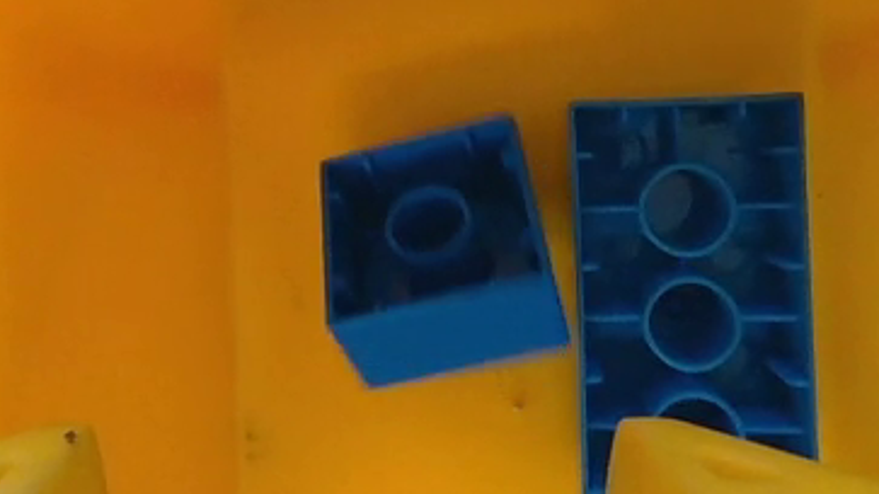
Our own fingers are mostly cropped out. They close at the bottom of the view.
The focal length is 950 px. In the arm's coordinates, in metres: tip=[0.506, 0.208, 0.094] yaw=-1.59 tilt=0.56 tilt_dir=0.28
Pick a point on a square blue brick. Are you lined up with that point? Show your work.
Square blue brick: at (439, 248)
Where the gripper would land: (403, 391)
Error right in the image ≈ 0.005 m
Error up in the image ≈ 0.020 m
Image right, in the arm's axes = (cos(yaw), sin(yaw)) = (cos(-1.59), sin(-1.59)) = (-0.019, -1.000)
Image up, in the arm's axes = (-sin(yaw), cos(yaw)) = (1.000, -0.019)
Move = error right · image right + error up · image up = 0.005 · (-0.019, -1.000) + 0.020 · (1.000, -0.019) = (0.020, -0.005) m
New position = tip + move = (0.506, 0.208) + (0.020, -0.005) = (0.526, 0.203) m
Length of the move = √(0.020² + (-0.005)²) = 0.021 m
Lined up (within 0.02 m)? 0.021 ≥ 0.02, so no
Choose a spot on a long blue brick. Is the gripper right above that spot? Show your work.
Long blue brick: at (693, 260)
Where the gripper would land: (403, 391)
Error right in the image ≈ 0.040 m
Error up in the image ≈ 0.018 m
Image right, in the arm's axes = (cos(yaw), sin(yaw)) = (cos(-1.59), sin(-1.59)) = (-0.019, -1.000)
Image up, in the arm's axes = (-sin(yaw), cos(yaw)) = (1.000, -0.019)
Move = error right · image right + error up · image up = 0.040 · (-0.019, -1.000) + 0.018 · (1.000, -0.019) = (0.017, -0.040) m
New position = tip + move = (0.506, 0.208) + (0.017, -0.040) = (0.523, 0.168) m
Length of the move = √(0.017² + (-0.040)²) = 0.043 m
Lined up (within 0.02 m)? 0.043 ≥ 0.02, so no
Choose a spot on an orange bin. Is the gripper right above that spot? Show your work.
Orange bin: at (110, 15)
Where the gripper would land: (403, 391)
Error right in the image ≈ -0.035 m
Error up in the image ≈ 0.051 m
Image right, in the arm's axes = (cos(yaw), sin(yaw)) = (cos(-1.59), sin(-1.59)) = (-0.019, -1.000)
Image up, in the arm's axes = (-sin(yaw), cos(yaw)) = (1.000, -0.019)
Move = error right · image right + error up · image up = -0.035 · (-0.019, -1.000) + 0.051 · (1.000, -0.019) = (0.052, 0.034) m
New position = tip + move = (0.506, 0.208) + (0.052, 0.034) = (0.558, 0.242) m
Length of the move = √(0.052² + 0.034²) = 0.062 m
Lined up (within 0.02 m)? 0.062 ≥ 0.02, so no
